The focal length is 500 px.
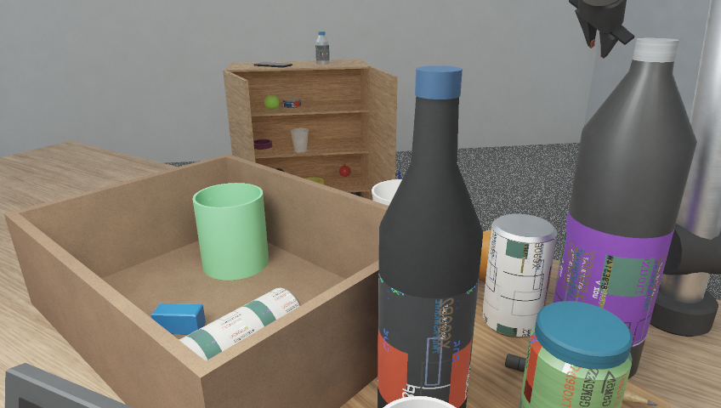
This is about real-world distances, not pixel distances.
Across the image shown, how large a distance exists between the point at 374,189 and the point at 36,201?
65.8 cm

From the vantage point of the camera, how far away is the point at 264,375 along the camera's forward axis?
36.6 centimetres

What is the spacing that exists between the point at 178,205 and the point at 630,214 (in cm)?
57.1

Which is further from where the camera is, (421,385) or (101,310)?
(101,310)

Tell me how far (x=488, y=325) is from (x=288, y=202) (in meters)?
0.306

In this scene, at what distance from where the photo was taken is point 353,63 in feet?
7.422

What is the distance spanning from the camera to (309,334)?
0.393 meters

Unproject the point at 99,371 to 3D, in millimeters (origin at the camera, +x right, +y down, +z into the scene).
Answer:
(-256, 164, 490)

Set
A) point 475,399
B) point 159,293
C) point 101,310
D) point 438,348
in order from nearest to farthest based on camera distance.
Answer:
point 438,348 < point 101,310 < point 475,399 < point 159,293

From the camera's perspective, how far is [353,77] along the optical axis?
7.937ft

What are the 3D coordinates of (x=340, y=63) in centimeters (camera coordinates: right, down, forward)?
(-9.0, -63.7, 226.5)

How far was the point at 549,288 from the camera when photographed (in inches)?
25.07

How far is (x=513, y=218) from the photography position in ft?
1.773

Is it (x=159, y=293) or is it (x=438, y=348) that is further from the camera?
(x=159, y=293)

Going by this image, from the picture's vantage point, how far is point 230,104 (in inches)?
81.47

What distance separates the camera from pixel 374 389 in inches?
18.69

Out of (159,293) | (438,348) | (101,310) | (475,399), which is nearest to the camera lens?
(438,348)

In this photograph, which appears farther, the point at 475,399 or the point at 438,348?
the point at 475,399

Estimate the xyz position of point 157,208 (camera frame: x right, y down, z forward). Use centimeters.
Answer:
(-28.1, 0.6, 69.4)

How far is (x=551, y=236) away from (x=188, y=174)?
494 mm

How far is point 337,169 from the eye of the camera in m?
2.587

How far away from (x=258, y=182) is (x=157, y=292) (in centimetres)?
20.1

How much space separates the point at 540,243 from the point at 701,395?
200mm
